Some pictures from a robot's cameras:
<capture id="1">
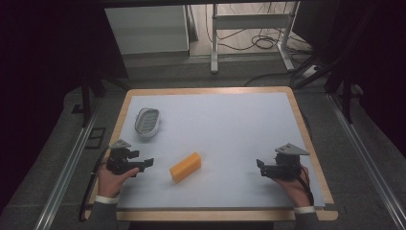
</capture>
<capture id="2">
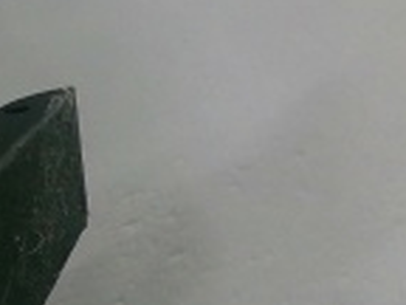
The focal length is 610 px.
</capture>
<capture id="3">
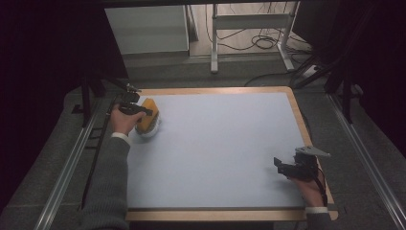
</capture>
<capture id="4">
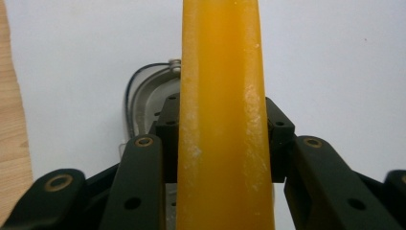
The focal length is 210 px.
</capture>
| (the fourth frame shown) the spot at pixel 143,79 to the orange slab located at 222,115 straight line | 8.6 centimetres. |
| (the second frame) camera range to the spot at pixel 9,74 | 15.4 centimetres. |
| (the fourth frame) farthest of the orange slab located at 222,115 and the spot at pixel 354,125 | The spot at pixel 354,125. |
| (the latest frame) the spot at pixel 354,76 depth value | 22.6 centimetres. |
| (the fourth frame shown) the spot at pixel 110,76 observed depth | 18.3 centimetres. |
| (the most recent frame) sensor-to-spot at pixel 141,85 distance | 14.7 centimetres. |
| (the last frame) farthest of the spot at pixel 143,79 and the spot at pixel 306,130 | The spot at pixel 306,130. |
